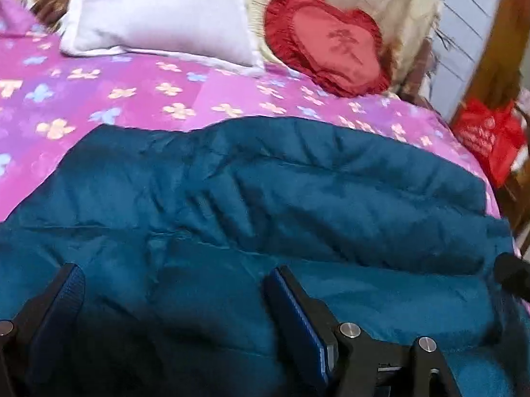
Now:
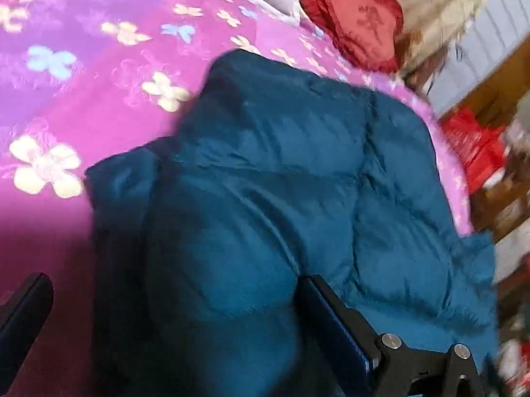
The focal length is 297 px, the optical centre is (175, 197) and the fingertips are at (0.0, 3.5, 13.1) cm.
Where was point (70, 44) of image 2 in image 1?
[9, 147]
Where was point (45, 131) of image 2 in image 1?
out of view
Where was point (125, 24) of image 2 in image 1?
[56, 121]
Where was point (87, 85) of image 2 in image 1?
[12, 178]
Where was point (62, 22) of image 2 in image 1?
[7, 130]
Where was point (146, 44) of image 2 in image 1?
[70, 135]
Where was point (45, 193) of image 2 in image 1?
out of view
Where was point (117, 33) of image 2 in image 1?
[48, 131]
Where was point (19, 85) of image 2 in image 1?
out of view
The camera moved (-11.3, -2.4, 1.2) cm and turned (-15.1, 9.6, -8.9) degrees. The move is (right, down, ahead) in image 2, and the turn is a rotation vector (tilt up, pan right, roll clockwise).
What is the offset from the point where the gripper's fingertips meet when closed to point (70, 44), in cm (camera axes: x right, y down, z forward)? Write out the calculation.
In image 1: (9, 147)
Lens distortion: too large to triangulate
Estimated depth ≈ 19.7 cm
Right of the camera ≈ -8.1 cm
Down from the camera ≈ -11.9 cm
Offset = (right, down, depth) − fingertips = (-8.1, -11.9, 19.7) − (0.0, 3.5, 13.1) = (-8.1, -15.4, 6.6) cm
If I closed now, would that point be between the fingertips? no
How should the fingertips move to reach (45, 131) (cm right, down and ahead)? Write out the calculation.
In image 1: out of view, so can't triangulate
Estimated depth ≈ 15.5 cm
Right of the camera ≈ -7.4 cm
Down from the camera ≈ -3.8 cm
Offset = (right, down, depth) − fingertips = (-7.4, -3.8, 15.5) − (0.0, 3.5, 13.1) = (-7.4, -7.3, 2.4) cm
If I closed now, would that point be between the fingertips? no
